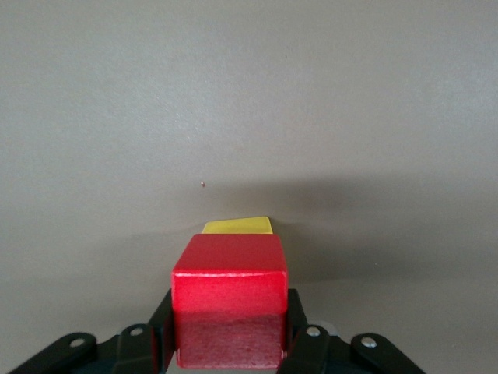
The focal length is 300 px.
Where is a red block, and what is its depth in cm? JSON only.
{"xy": [229, 276], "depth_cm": 13.1}
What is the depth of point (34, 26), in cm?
21.2
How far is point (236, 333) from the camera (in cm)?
13.5
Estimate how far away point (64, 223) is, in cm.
23.5
